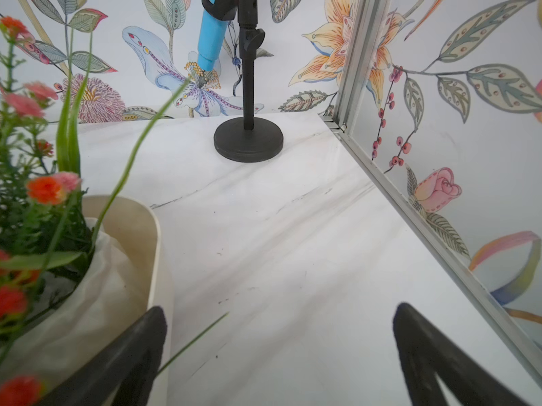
range offset pixel 346,73 behind pixel 208,203:
16 cm.
estimated depth of pixel 359,126:
46 cm.
straight-line distance pixel 208,203 to pixel 458,230:
32 cm.
depth reading for pixel 21,227:
9 cm.
pixel 309,69 camera distance:
43 cm.
